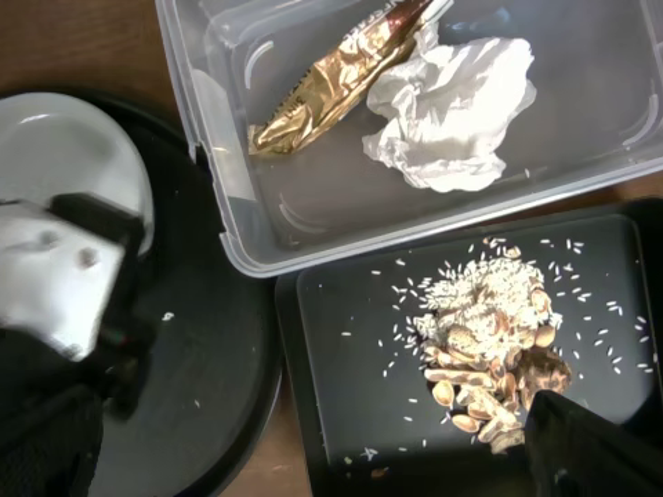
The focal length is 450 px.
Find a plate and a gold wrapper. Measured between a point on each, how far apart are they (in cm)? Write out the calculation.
Plate: pixel (40, 149), depth ≈ 35.4 cm
Gold wrapper: pixel (375, 49), depth ≈ 30.3 cm
Offset in the image plane ≈ 26.4 cm
Depth offset = 35.4 - 30.3 = 5.1 cm
Straight-line distance = √(offset in the image plane² + depth offset²) = √(26.4² + 5.1²) = 26.9 cm
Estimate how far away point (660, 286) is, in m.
0.31
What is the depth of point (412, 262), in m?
0.33
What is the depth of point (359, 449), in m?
0.34
